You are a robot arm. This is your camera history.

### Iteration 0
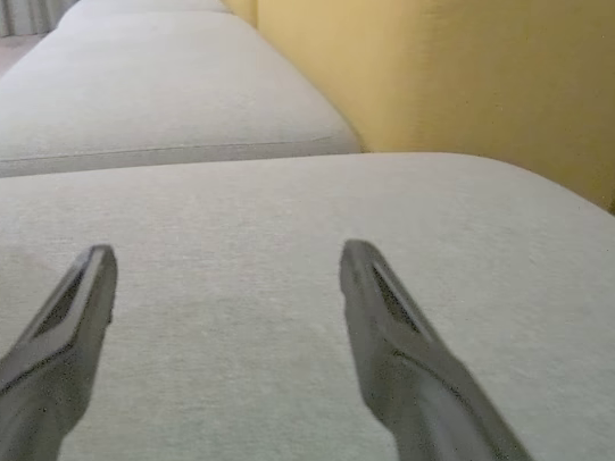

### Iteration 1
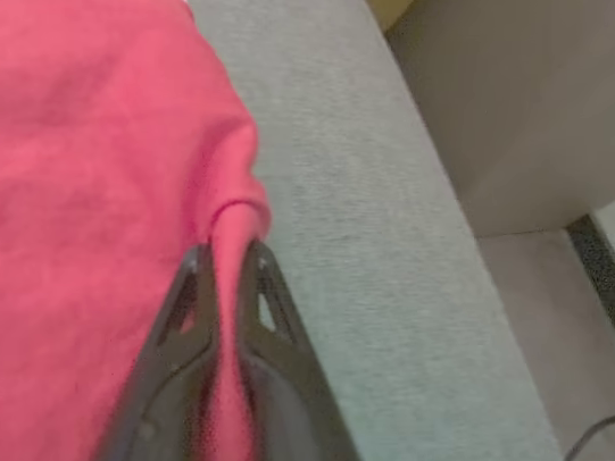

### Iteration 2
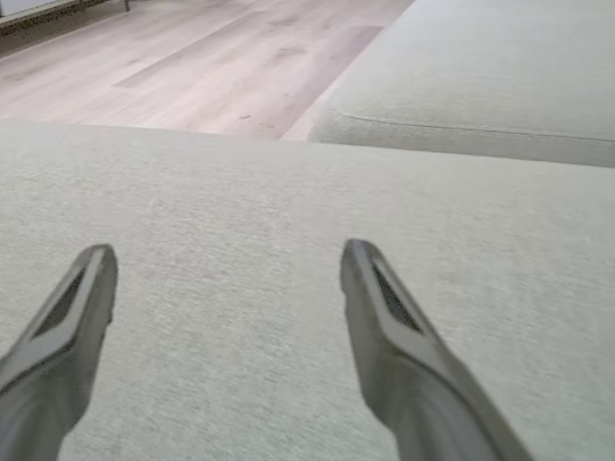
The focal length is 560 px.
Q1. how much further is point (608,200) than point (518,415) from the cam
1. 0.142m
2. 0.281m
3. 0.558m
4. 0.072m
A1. 1

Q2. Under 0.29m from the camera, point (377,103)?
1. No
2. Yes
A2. 1

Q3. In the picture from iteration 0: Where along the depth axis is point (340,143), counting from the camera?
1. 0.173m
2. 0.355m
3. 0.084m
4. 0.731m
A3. 4

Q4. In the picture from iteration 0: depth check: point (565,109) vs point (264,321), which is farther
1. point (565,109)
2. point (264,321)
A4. 1

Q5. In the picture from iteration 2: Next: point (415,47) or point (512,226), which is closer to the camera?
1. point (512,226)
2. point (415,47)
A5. 1

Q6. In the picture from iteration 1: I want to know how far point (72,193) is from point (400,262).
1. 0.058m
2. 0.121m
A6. 2

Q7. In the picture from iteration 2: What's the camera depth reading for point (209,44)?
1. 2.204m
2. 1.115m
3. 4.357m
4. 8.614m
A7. 1

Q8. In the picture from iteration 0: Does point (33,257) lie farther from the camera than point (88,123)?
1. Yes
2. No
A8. 2

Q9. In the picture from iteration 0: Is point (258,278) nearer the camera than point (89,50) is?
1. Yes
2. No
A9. 1

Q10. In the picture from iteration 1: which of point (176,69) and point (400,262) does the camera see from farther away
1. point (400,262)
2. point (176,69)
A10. 1

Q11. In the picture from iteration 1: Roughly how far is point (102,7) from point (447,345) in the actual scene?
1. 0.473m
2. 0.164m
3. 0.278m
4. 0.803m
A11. 2

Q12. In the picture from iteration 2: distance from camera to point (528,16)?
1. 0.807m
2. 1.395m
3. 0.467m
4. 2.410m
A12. 1

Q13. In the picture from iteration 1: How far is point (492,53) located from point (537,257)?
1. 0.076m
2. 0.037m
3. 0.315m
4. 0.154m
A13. 3

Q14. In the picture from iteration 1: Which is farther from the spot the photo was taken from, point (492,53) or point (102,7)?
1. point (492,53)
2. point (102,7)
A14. 1

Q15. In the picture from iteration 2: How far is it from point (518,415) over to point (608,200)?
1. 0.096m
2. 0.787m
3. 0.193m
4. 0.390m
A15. 3

